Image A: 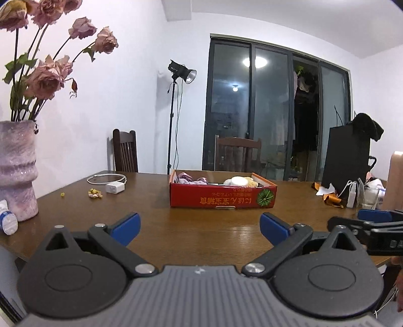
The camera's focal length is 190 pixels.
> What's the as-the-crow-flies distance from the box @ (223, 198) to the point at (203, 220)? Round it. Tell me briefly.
0.1 metres or so.
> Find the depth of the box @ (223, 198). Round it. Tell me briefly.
0.5 metres, roughly.
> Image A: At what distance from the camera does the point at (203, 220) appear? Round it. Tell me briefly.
0.5 metres, roughly.
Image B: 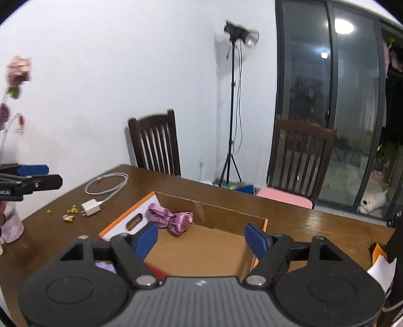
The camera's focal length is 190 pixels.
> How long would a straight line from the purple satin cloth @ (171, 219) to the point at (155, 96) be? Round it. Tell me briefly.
It comes to 0.8 metres.
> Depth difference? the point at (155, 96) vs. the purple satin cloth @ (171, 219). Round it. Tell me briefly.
Close to 0.5 metres.
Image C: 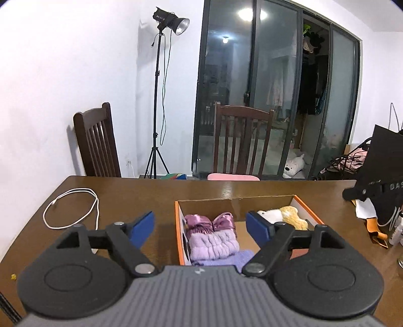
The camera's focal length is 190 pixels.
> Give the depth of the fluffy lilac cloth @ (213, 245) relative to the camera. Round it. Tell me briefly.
Approximately 0.3 metres.
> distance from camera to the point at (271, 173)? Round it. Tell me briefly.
Looks like 2.4 metres.
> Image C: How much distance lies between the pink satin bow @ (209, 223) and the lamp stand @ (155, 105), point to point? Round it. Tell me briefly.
Around 1.4 metres.
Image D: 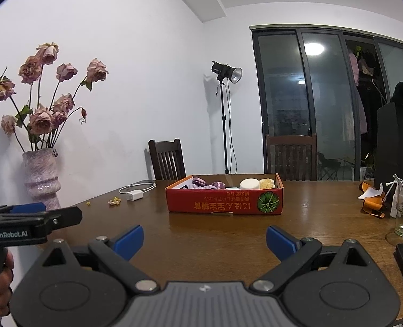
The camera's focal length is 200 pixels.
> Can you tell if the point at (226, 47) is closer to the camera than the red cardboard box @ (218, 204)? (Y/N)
N
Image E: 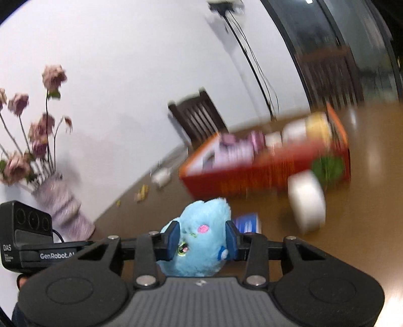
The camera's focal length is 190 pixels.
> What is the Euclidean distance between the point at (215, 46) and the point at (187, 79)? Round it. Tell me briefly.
Around 0.7 metres, point to point.
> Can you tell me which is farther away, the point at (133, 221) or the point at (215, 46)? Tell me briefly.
It's the point at (215, 46).
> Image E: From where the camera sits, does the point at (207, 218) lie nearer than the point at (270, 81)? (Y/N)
Y
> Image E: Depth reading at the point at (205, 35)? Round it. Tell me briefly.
Close to 1.3 metres.
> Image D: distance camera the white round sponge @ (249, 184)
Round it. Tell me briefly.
Close to 0.6 metres.
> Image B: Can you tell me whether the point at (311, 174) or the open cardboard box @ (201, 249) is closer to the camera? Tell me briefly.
The open cardboard box @ (201, 249) is closer.
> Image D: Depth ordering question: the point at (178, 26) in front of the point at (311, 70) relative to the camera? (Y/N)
Y
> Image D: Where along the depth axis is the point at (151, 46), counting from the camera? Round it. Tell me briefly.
Around 1.2 metres.
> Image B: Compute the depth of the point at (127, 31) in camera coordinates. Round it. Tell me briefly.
That's 0.7 metres.
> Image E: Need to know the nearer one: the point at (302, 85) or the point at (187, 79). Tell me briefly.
That would be the point at (187, 79).
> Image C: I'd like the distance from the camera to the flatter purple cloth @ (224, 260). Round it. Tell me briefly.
Estimated at 0.3 metres.
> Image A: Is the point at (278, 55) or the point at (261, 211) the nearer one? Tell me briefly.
Going with the point at (261, 211).
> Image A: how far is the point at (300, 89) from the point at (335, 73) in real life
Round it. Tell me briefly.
Looks like 0.8 metres.
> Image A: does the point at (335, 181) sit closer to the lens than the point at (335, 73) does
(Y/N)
Y
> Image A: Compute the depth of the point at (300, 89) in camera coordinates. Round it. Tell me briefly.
Its depth is about 2.3 metres.
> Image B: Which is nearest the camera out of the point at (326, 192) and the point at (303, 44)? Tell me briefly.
The point at (303, 44), I think.
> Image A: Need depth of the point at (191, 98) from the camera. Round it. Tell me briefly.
Approximately 2.1 metres.
